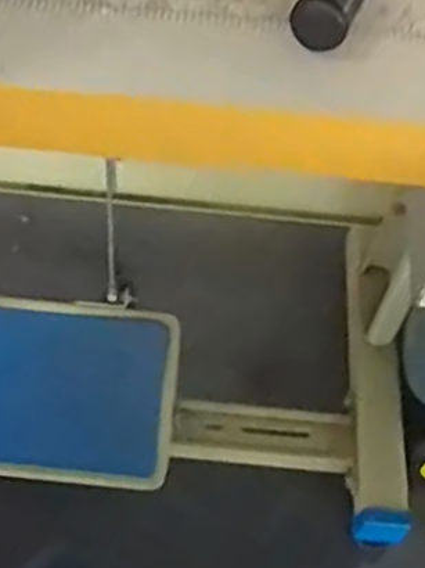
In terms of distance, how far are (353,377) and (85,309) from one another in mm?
344

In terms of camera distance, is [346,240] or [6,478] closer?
[6,478]

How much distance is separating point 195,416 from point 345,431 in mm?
181

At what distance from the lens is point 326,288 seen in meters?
1.103

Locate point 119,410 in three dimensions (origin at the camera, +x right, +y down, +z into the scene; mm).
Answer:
(-109, 150, 963)

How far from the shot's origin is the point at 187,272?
3.674 ft

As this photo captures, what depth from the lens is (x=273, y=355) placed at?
1.118 metres

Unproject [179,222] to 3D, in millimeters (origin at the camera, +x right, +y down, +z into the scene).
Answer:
(-45, -79, 1108)

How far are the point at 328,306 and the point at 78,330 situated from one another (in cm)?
33.6

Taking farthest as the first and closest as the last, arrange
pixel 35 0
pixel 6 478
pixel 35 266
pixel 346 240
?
pixel 35 266, pixel 346 240, pixel 6 478, pixel 35 0

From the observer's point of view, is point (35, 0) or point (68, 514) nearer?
point (35, 0)

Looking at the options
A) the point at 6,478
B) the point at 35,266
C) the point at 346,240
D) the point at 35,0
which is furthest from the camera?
the point at 35,266

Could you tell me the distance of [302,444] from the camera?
3.246 ft

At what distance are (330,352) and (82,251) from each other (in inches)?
15.31

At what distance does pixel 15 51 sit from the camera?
13.43 inches

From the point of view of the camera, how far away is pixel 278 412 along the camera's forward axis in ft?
3.266

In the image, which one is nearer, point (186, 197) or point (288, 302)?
point (186, 197)

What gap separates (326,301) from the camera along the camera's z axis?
3.616 feet

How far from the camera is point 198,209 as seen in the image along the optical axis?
3.350 feet

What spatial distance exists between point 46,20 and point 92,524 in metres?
0.738

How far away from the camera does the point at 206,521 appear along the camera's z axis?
100.7 centimetres

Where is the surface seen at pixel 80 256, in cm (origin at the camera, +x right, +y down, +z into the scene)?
(-19.4, -3.8, 122.1)

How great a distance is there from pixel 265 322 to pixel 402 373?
19.5 cm
